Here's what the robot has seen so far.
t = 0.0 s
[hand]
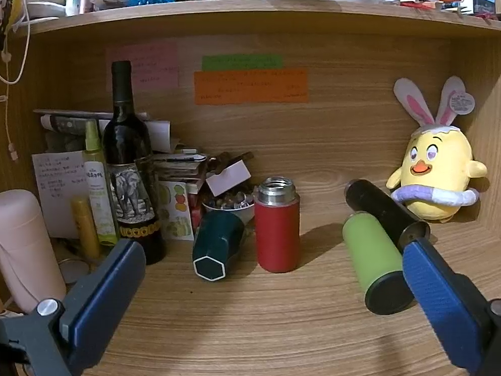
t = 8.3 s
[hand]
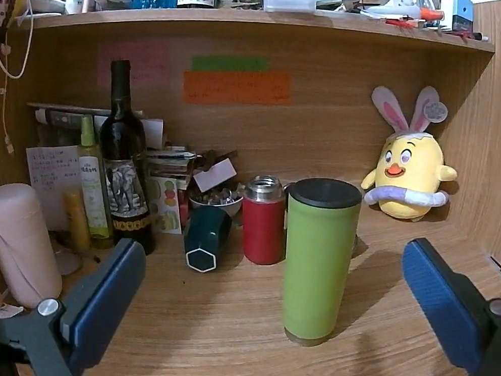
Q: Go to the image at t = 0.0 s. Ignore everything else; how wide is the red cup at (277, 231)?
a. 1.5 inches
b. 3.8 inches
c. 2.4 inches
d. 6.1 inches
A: c. 2.4 inches
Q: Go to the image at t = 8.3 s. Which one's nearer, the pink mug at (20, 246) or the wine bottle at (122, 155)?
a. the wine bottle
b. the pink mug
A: b. the pink mug
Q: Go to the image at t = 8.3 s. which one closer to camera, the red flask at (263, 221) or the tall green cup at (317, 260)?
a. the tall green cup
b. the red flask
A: a. the tall green cup
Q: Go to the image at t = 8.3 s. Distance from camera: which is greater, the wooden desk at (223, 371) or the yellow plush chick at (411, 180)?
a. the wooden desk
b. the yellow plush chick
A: b. the yellow plush chick
